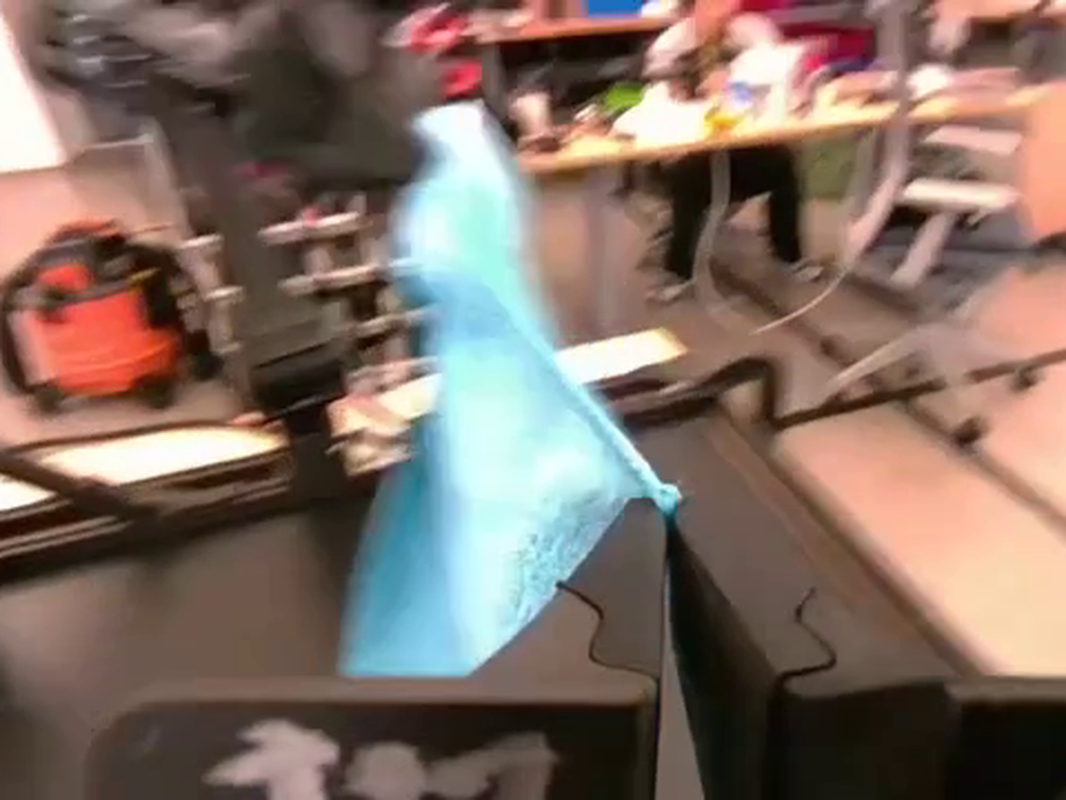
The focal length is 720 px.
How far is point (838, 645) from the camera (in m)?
0.062
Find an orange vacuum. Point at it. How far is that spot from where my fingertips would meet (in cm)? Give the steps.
Where the fingertips would meet: pixel (662, 526), depth ≈ 10.9 cm
Orange vacuum: pixel (92, 332), depth ≈ 240.6 cm
Forward = object depth − fingertip depth = 240.6 − 10.9 = 229.7 cm
Right of the fingertips ≈ -170.5 cm
Down from the fingertips ≈ -26.1 cm
Straight-line distance = √(forward² + right² + down²) = √(229.7² + (-170.5)² + (-26.1)²) = 287.3 cm
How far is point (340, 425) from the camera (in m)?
0.616
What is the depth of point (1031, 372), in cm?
227.9
